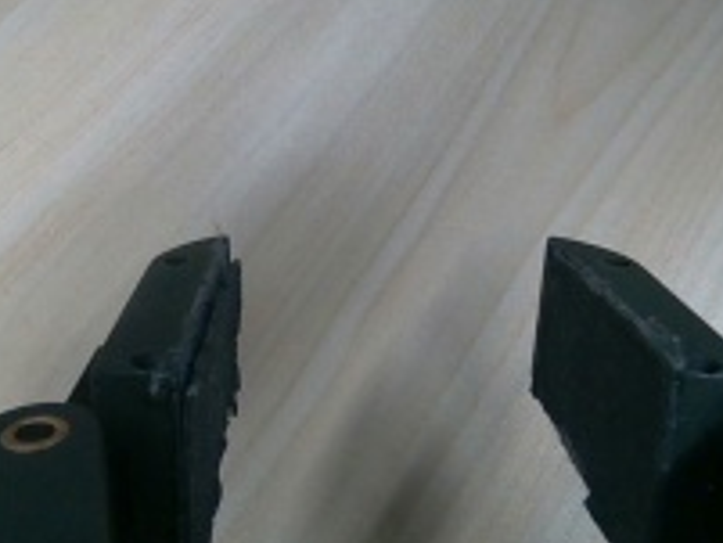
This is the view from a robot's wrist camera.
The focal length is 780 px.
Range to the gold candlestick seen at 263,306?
can't see any gold candlestick

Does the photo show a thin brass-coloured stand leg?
no

